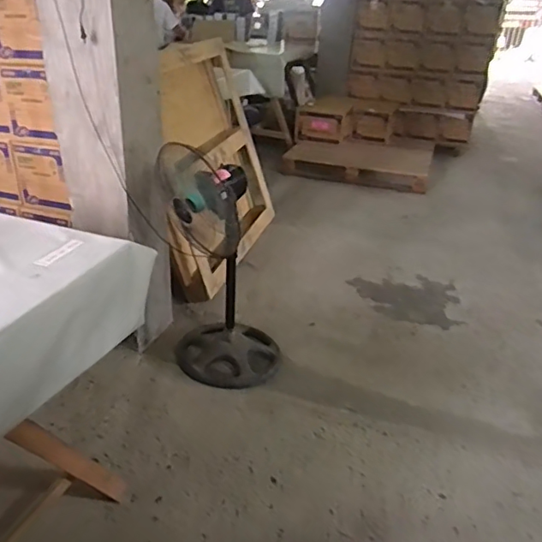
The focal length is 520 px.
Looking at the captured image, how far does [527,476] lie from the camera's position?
160.8 cm

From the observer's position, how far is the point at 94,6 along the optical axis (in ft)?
4.731

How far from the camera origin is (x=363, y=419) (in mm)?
1765

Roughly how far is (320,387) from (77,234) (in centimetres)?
114.1

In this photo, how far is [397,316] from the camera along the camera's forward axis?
2330 millimetres

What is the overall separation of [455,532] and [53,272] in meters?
1.240

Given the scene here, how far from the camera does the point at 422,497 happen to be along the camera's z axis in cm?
153.4

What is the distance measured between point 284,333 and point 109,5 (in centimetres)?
135.9

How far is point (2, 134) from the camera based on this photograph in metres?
1.935

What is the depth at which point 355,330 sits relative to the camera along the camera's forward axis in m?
2.232

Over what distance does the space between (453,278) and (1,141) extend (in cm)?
210.4

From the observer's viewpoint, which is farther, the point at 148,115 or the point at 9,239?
the point at 148,115

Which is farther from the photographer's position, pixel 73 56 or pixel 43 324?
pixel 73 56

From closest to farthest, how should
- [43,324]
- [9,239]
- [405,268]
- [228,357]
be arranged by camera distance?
[43,324] < [9,239] < [228,357] < [405,268]

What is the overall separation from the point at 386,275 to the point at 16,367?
79.95 inches

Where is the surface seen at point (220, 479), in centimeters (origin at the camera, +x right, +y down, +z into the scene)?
(-15.1, 61.3, 152.2)

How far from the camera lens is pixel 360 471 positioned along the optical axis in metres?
1.573

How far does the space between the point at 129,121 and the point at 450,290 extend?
1641 mm

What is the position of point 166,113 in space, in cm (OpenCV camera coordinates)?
(-48.6, -72.8, 237.6)

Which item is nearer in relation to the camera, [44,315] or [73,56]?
[44,315]

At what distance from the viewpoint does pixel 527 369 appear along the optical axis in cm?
204.1

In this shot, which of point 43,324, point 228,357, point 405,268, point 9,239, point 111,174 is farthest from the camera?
point 405,268

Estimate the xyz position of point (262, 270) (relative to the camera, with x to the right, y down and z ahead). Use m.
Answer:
(-0.048, -0.004, 2.605)
